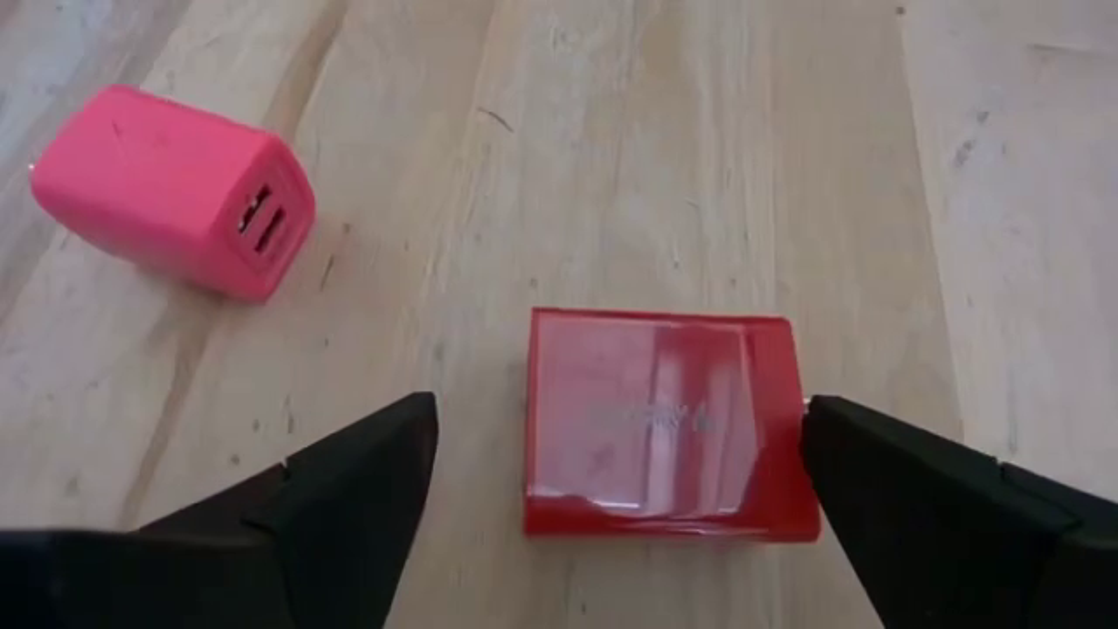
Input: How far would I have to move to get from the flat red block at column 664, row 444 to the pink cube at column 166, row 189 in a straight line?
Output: 10.8 centimeters
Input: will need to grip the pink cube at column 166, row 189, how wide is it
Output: 3.5 centimeters
